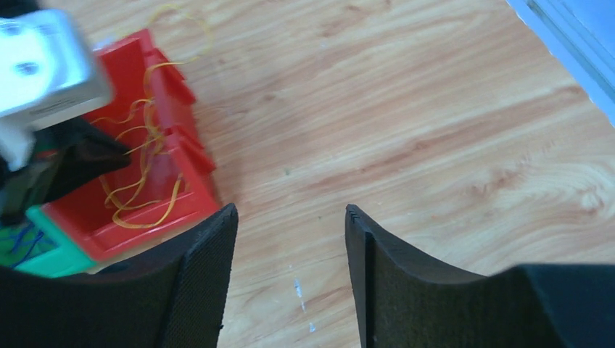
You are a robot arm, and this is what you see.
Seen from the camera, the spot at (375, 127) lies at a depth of 29.5 cm.
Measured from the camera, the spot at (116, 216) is 29.7 cm away.
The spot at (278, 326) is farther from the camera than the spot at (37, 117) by 11.6 cm.
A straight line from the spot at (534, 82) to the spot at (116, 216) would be 40.9 cm long.
